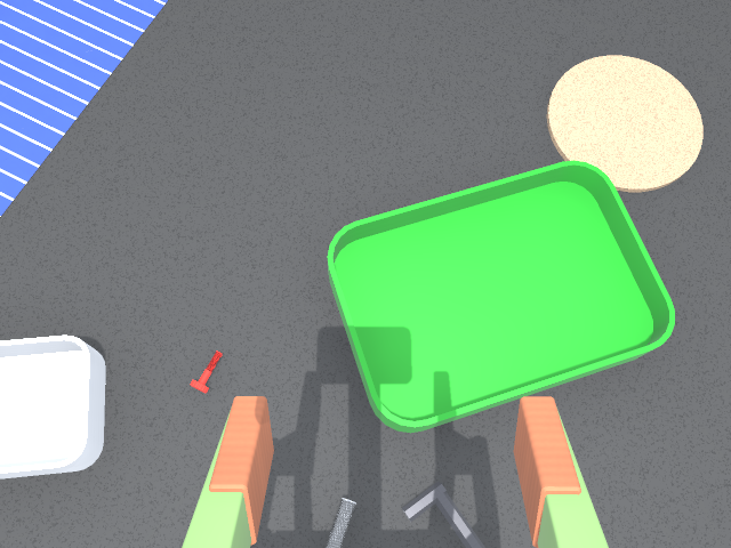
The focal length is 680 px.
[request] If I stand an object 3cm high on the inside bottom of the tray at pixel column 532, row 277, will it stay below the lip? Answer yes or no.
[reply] No
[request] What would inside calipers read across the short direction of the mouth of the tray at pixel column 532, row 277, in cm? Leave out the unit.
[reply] 11
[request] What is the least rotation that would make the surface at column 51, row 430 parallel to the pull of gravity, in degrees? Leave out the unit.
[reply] 90
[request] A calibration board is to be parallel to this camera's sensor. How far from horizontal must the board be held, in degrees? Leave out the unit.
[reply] 20
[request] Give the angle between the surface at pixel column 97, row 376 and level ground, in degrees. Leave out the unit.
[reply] 90
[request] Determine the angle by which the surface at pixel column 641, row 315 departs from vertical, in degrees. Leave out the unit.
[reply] 90
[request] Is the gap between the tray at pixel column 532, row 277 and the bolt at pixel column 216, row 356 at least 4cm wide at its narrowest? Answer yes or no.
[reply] Yes
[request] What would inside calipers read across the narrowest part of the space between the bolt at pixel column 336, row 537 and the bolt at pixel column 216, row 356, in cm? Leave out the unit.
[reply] 9
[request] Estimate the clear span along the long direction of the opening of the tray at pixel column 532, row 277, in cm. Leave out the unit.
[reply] 16
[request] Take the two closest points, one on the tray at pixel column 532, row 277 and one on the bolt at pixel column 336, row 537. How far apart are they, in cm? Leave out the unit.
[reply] 4
